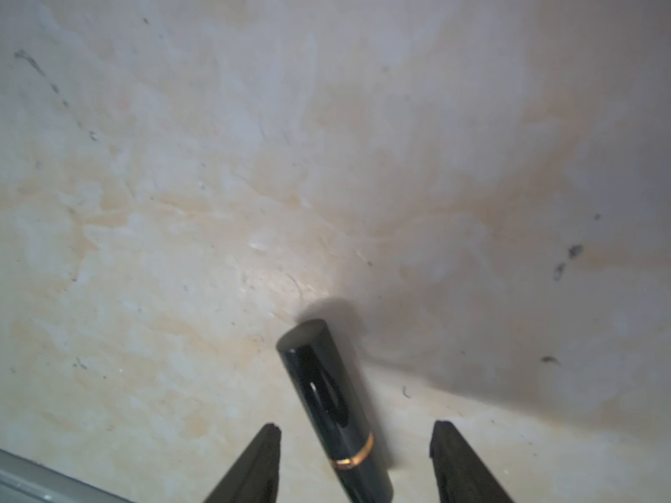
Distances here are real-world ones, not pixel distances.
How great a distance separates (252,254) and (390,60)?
7.2 centimetres

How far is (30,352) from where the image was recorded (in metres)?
0.16

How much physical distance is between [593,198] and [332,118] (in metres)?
0.07

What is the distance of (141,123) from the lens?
0.10 metres

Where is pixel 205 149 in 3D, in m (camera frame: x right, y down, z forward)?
(-0.043, -0.031, 0.099)

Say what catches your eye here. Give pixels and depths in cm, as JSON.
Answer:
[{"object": "glossy black lipstick", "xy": [331, 400], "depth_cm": 9.6}]

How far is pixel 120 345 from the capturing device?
0.14 metres

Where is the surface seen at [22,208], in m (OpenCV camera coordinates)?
(-0.129, -0.016, 0.128)

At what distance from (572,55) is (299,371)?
11.1 centimetres

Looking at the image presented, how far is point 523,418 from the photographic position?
95 millimetres

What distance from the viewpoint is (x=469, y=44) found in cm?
7.2

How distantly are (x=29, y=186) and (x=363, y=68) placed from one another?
13.8 centimetres

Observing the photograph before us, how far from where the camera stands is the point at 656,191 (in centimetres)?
6.8

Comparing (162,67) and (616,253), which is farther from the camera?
(162,67)

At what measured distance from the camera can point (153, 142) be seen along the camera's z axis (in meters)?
0.10

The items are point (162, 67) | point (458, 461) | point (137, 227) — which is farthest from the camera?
point (137, 227)

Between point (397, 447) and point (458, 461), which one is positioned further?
point (397, 447)

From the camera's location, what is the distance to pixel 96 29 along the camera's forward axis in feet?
0.32
